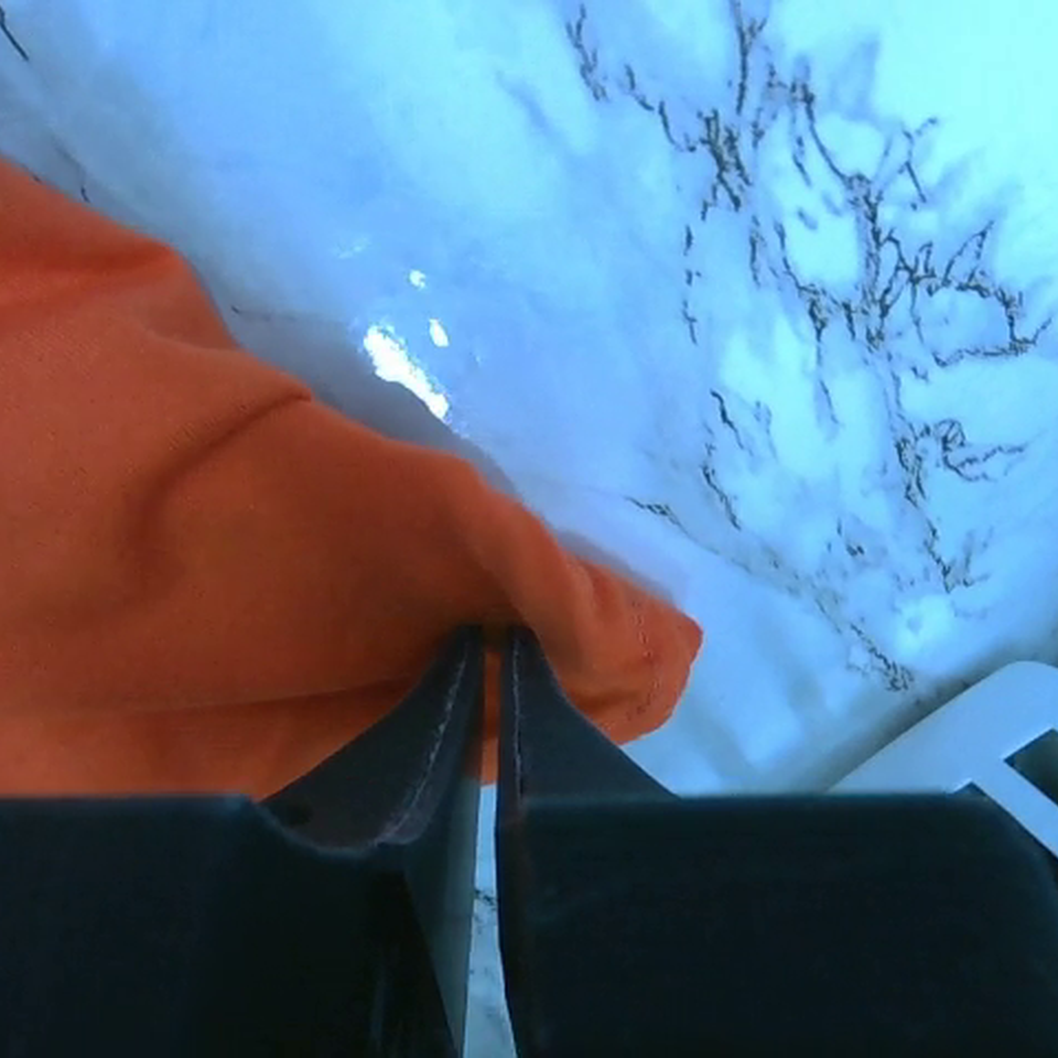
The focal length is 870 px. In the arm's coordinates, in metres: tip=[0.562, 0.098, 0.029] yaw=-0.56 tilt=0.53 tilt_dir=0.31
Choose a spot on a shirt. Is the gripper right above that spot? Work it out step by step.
Shirt: at (82, 530)
Spot straight below the gripper: (481, 628)
Offset right in the image ≈ -0.057 m
Offset up in the image ≈ 0.034 m
Image right, in the arm's axes = (cos(yaw), sin(yaw)) = (cos(-0.56), sin(-0.56)) = (0.847, -0.531)
Image up, in the arm's axes = (-sin(yaw), cos(yaw)) = (0.531, 0.847)
Move = offset right * image right + offset up * image up = -0.057 * (0.847, -0.531) + 0.034 * (0.531, 0.847) = (-0.030, 0.059) m
Target = tip + move = (0.562, 0.098) + (-0.030, 0.059) = (0.532, 0.157) m
Length of the move = sqrt((-0.030)^2 + 0.059^2) = 0.066 m
Lined up (within 0.02 m)? 0.066 >= 0.02, so no
